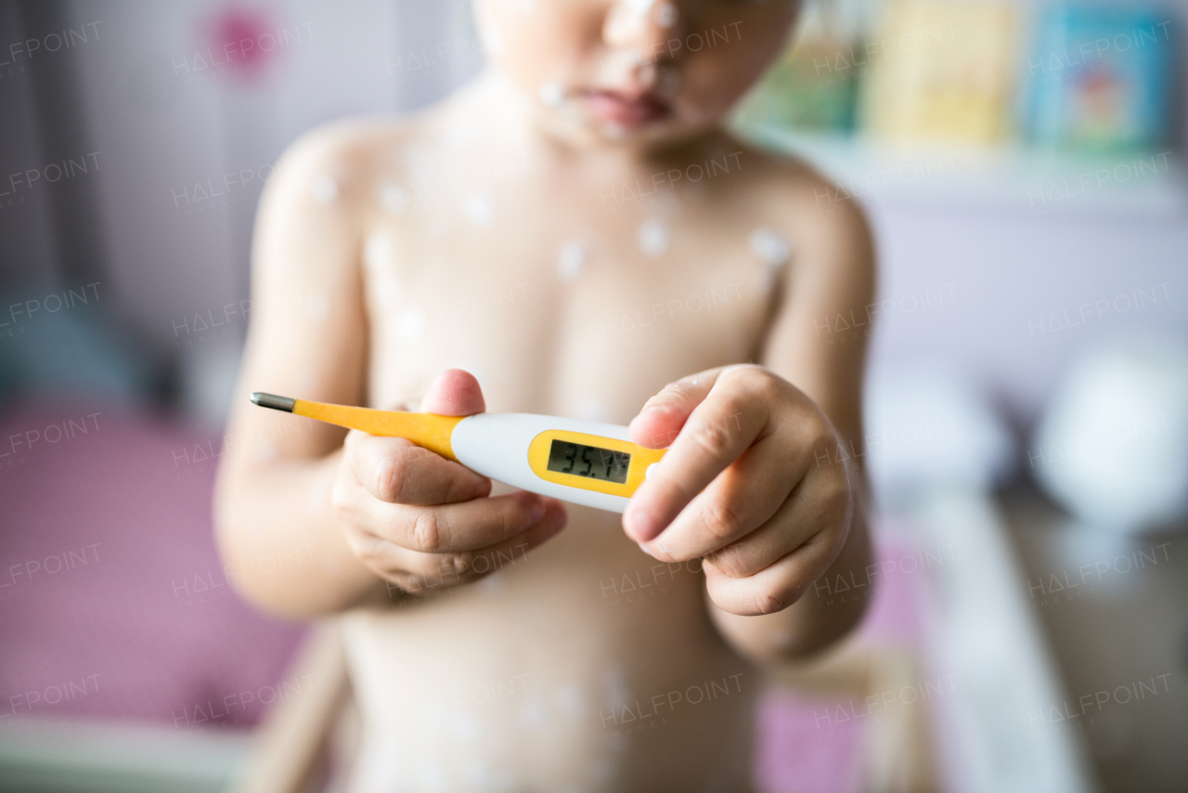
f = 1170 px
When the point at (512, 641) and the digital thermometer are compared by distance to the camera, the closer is the digital thermometer.
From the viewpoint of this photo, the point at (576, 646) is 213 mm away.
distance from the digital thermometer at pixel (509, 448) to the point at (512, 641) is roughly 63 mm
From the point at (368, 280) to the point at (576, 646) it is 77 mm.
